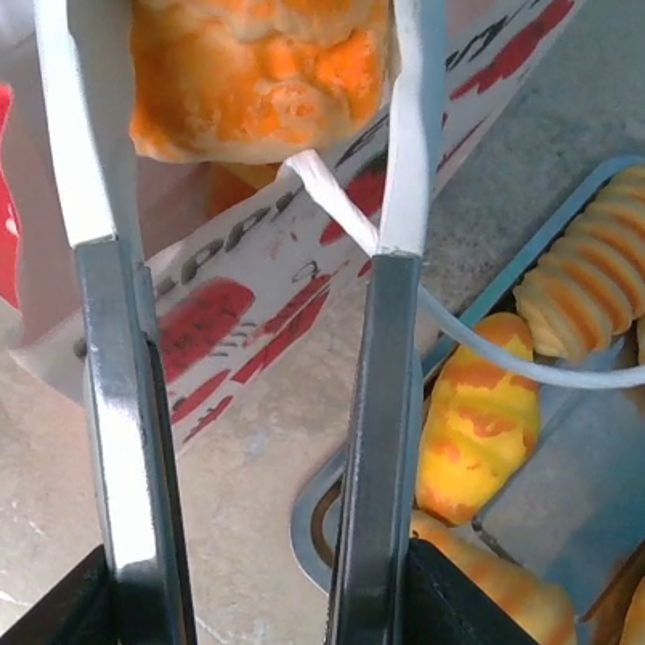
- Which is farther from the tips of the gripper's fingers, the grey tray at (575, 507) or the lumpy golden roll at (254, 58)?
- The grey tray.
- Is the miss distance between the gripper's straight path and the paper bag at (222, 299) greater than 0.03m? Yes or no?
- No.
- From the camera's point of view, does the grey tray at (575, 507) need to move closer or farther to get to the paper bag at (222, 299)?
- Closer.
